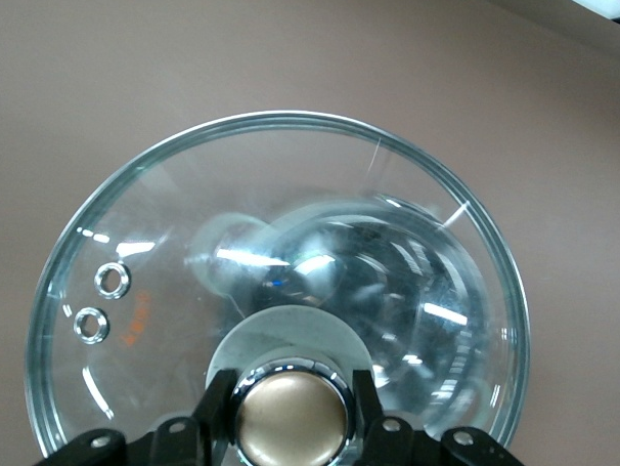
Prompt: Estimate how far the lid located at <141, 225> lies from pixel <96, 437> in the physical scene.
Response: 11.9 cm

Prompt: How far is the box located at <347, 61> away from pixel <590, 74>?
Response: no box visible

